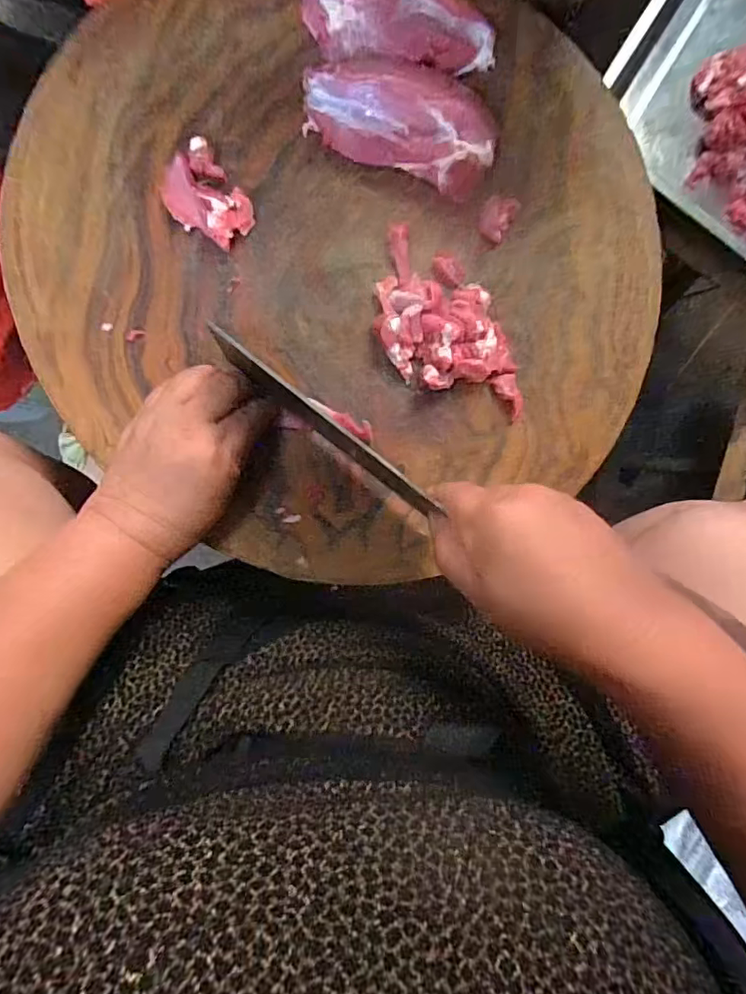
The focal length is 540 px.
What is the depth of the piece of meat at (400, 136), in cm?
38.4
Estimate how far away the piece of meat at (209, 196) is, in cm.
37.3
